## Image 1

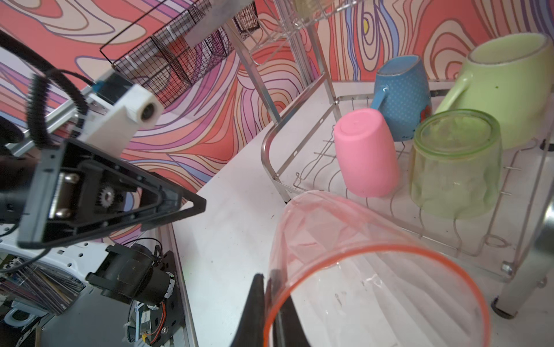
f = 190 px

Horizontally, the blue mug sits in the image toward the right.
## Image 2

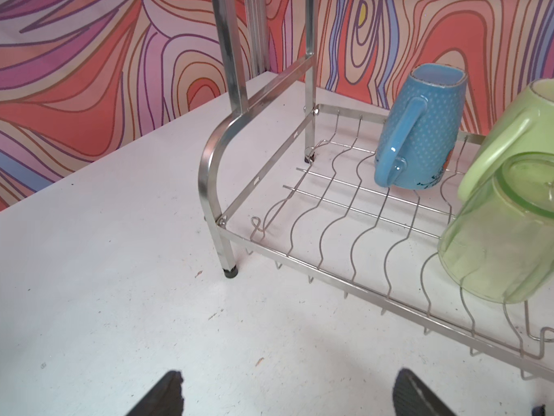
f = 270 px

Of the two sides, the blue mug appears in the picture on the right.
